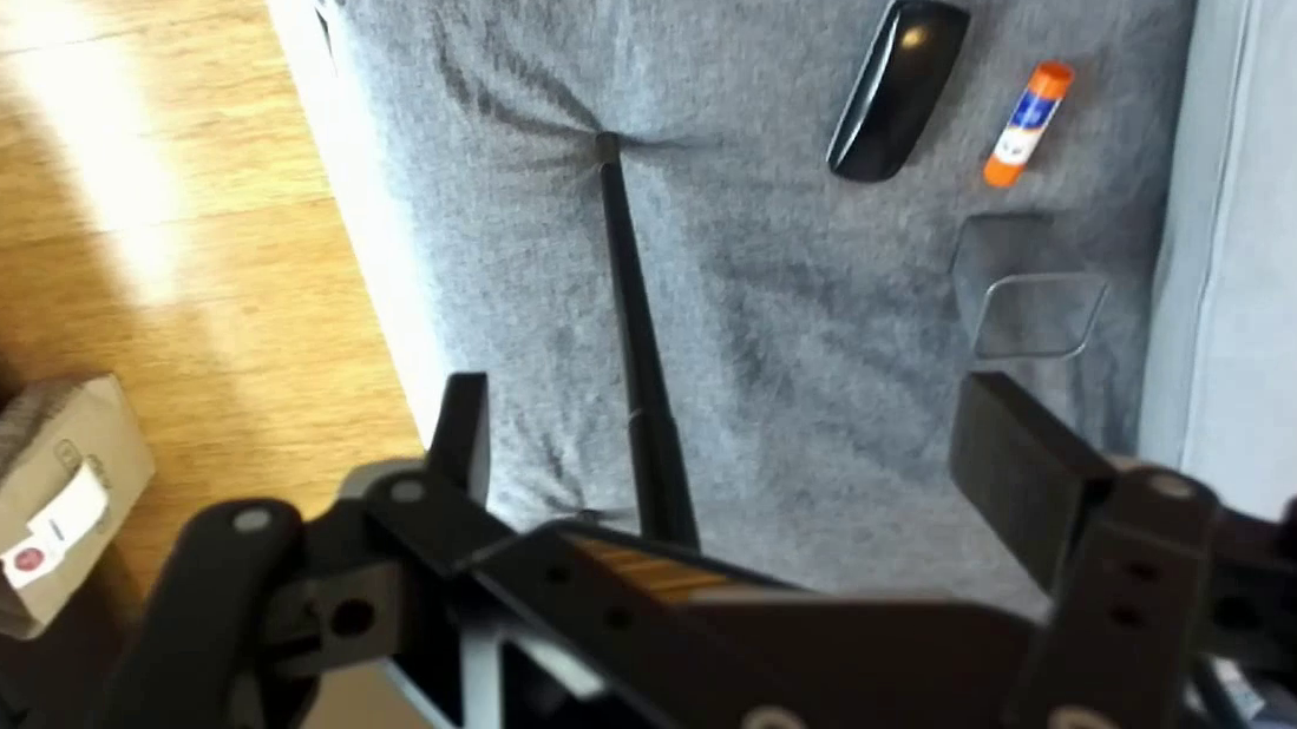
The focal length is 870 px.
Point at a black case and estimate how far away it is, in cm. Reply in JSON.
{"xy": [897, 87], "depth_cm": 68.2}
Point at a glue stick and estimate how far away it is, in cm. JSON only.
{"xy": [1028, 124], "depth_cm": 70.0}
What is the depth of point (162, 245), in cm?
137.0
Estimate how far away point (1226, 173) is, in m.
0.606
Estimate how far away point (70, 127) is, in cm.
128.3
